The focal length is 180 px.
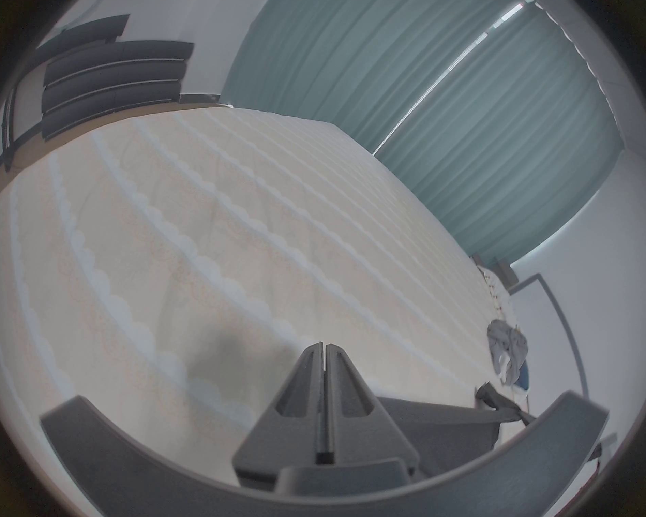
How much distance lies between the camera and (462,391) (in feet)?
0.761

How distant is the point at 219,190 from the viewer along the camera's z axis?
19.3 centimetres

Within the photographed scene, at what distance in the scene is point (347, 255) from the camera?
0.258 meters

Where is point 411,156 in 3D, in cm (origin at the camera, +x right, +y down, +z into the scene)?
(66.8, -77.2, 113.4)

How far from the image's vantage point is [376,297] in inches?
9.60

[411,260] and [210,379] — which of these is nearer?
[210,379]

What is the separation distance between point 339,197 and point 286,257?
0.700ft

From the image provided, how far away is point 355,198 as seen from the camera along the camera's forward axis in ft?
1.309

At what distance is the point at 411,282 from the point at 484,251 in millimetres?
1728

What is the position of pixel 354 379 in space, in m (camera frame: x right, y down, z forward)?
(0.013, 0.050, 0.064)

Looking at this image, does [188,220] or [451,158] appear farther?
[451,158]

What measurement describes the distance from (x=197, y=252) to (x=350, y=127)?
147.4 cm

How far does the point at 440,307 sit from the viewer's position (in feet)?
1.137

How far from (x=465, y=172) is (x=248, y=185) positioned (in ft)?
5.099

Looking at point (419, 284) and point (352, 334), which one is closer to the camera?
point (352, 334)

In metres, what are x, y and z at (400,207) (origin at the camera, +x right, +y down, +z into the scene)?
(0.277, -0.182, 0.593)

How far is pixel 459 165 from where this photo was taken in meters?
1.037

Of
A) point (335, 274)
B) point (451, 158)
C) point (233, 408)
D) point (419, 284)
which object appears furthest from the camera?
point (451, 158)

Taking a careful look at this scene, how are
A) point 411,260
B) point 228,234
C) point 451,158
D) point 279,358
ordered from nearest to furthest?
point 279,358
point 228,234
point 411,260
point 451,158

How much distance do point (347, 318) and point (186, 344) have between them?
0.159 m

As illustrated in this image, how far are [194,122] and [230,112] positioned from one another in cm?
15.0

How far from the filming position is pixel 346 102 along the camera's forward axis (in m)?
1.070

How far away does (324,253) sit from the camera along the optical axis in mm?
235
